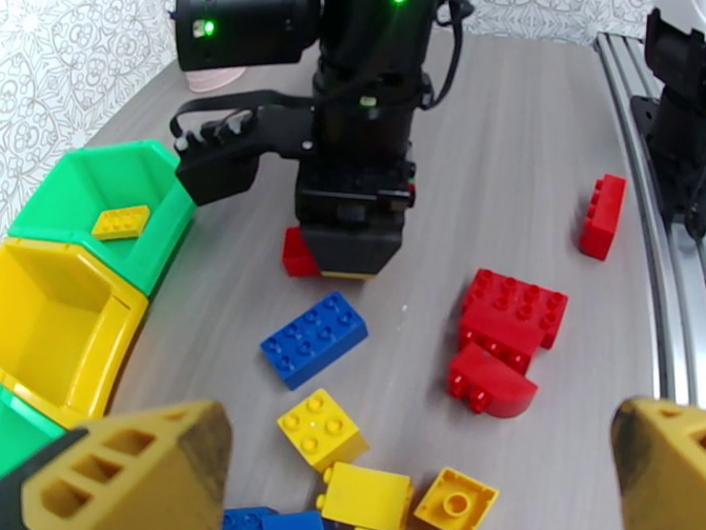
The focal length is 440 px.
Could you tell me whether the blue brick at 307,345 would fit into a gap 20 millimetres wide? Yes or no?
No.
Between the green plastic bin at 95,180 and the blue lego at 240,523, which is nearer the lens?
The nearer one is the blue lego.
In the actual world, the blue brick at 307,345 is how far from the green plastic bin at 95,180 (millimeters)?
Just about 305 millimetres.
